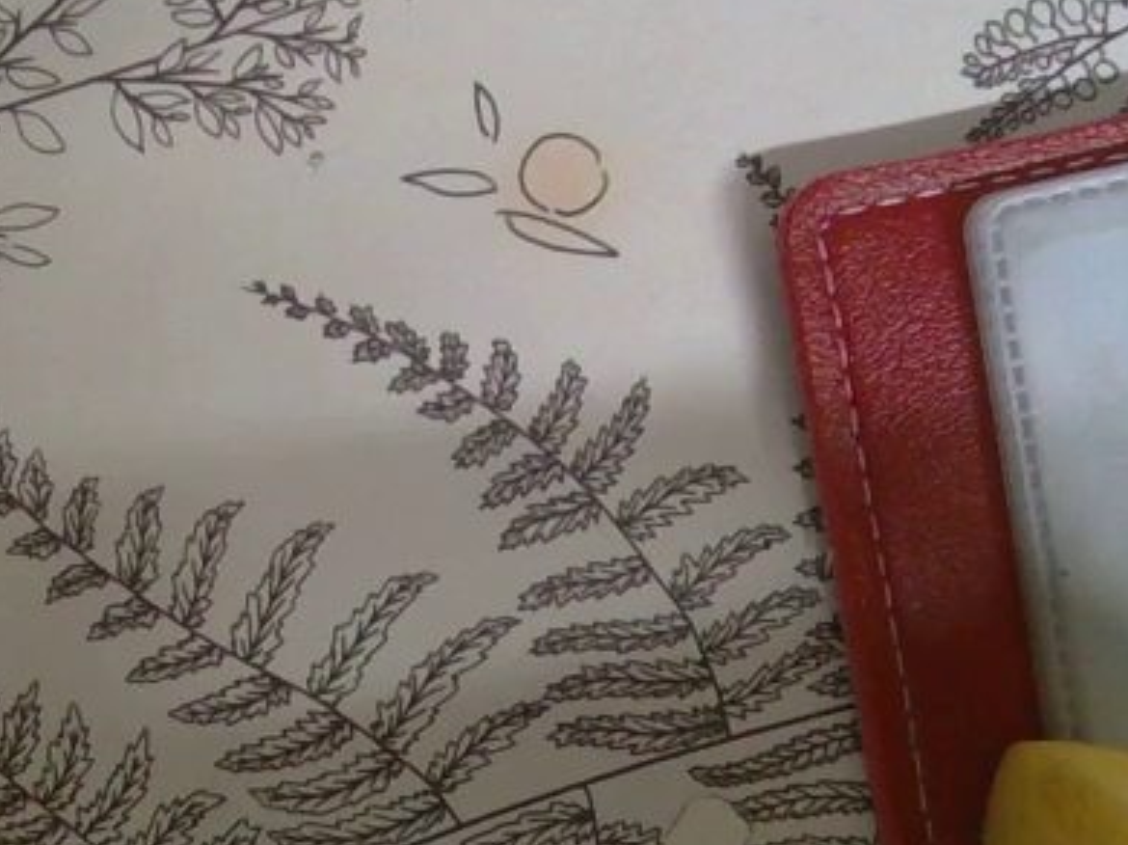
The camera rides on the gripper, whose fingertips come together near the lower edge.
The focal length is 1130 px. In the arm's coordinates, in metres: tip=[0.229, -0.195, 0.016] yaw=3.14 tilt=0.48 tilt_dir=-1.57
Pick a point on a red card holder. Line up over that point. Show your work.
Red card holder: pixel (877, 287)
Where the gripper would land: (430, 789)
Error right in the image: about 0.037 m
Error up in the image: about 0.042 m
Image right, in the arm's axes = (cos(yaw), sin(yaw)) = (cos(3.14), sin(3.14)) = (-1.000, 0.002)
Image up, in the arm's axes = (-sin(yaw), cos(yaw)) = (-0.002, -1.000)
Move = error right * image right + error up * image up = 0.037 * (-1.000, 0.002) + 0.042 * (-0.002, -1.000) = (-0.037, -0.042) m
New position = tip + move = (0.229, -0.195) + (-0.037, -0.042) = (0.192, -0.237) m
Length of the move = sqrt((-0.037)^2 + (-0.042)^2) = 0.056 m
Lined up already (within 0.02 m)? 0.056 >= 0.02, so no
